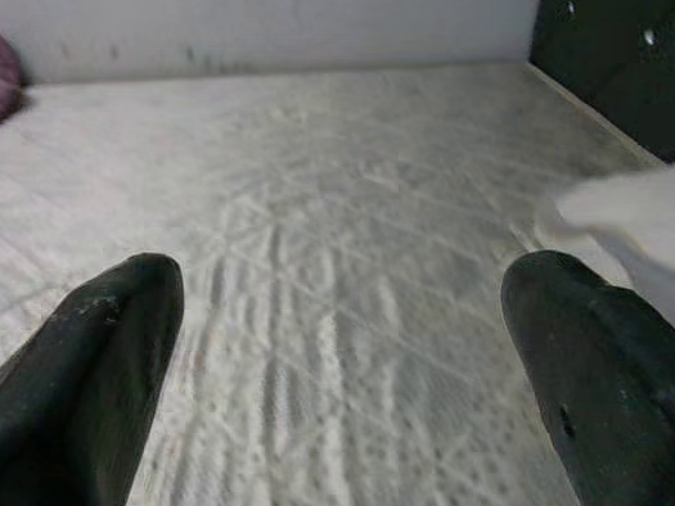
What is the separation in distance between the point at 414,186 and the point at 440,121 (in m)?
0.26

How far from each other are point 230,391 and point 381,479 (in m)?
0.17

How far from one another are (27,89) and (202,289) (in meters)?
0.96

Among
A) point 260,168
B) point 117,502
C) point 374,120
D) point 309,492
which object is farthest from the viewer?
point 374,120

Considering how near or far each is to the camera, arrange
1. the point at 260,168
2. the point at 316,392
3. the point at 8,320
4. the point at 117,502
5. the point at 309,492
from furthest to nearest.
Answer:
the point at 260,168, the point at 8,320, the point at 316,392, the point at 309,492, the point at 117,502

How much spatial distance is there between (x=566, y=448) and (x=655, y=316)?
2.5cm

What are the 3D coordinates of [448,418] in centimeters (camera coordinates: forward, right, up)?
(49.0, 10.2, -15.4)

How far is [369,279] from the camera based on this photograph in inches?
25.61

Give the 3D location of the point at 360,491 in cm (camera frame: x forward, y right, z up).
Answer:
(43.2, 1.9, -19.7)

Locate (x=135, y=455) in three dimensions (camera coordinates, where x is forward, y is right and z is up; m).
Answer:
(0.081, -0.032, -0.032)

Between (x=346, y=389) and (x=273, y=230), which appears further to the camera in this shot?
(x=273, y=230)

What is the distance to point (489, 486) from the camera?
43.7cm

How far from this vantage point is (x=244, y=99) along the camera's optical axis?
1.15 meters

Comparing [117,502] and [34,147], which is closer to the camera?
[117,502]

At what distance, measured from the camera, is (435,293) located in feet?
2.06

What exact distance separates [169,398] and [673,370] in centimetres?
50.2

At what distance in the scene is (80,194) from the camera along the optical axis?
0.83 m

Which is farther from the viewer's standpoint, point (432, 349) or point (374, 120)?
point (374, 120)

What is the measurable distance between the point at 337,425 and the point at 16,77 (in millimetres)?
1186

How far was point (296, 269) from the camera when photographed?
2.180 feet

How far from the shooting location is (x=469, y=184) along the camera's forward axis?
835 mm

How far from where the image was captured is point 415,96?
1.13 metres

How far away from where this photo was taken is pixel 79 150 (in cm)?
95.7
